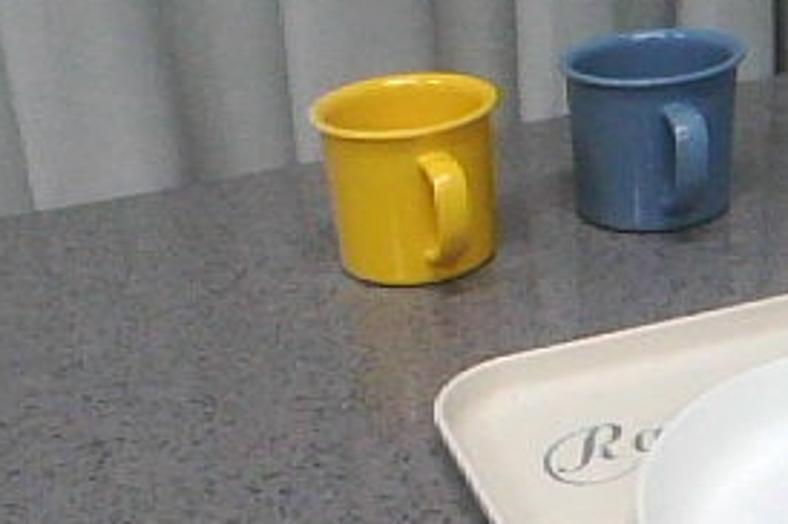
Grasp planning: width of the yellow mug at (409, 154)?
approximately 6.8 cm
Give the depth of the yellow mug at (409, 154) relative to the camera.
approximately 55.7 cm
